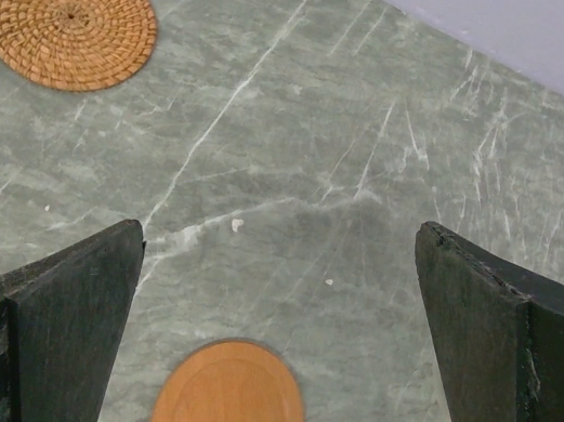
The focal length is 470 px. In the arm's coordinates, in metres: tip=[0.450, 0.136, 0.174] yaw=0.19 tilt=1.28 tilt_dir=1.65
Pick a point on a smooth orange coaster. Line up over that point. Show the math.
Smooth orange coaster: at (228, 393)
Going straight down, the gripper lands at: (196, 296)
Gap right in the picture ~ 0.023 m
Gap up in the picture ~ -0.055 m
Picture right, in the arm's axes = (cos(yaw), sin(yaw)) = (cos(0.19), sin(0.19)) = (0.982, 0.189)
Picture up, in the arm's axes = (-sin(yaw), cos(yaw)) = (-0.189, 0.982)
Move = gap right * picture right + gap up * picture up = 0.023 * (0.982, 0.189) + (-0.055) * (-0.189, 0.982) = (0.033, -0.050) m
Goal = tip + move = (0.450, 0.136) + (0.033, -0.050) = (0.483, 0.086) m
Length of the move = sqrt(0.033**2 + (-0.050)**2) = 0.060 m
Lined up to begin with (within 0.02 m)? 0.060 >= 0.02, so no
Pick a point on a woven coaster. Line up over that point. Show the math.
Woven coaster: at (69, 23)
Going straight down, the gripper lands at: (196, 296)
Gap right in the picture ~ -0.101 m
Gap up in the picture ~ 0.172 m
Picture right, in the arm's axes = (cos(yaw), sin(yaw)) = (cos(0.19), sin(0.19)) = (0.982, 0.189)
Picture up, in the arm's axes = (-sin(yaw), cos(yaw)) = (-0.189, 0.982)
Move = gap right * picture right + gap up * picture up = -0.101 * (0.982, 0.189) + 0.172 * (-0.189, 0.982) = (-0.132, 0.150) m
Goal = tip + move = (0.450, 0.136) + (-0.132, 0.150) = (0.318, 0.286) m
Length of the move = sqrt((-0.132)**2 + 0.150**2) = 0.200 m
Lined up to begin with (within 0.02 m)? 0.200 >= 0.02, so no
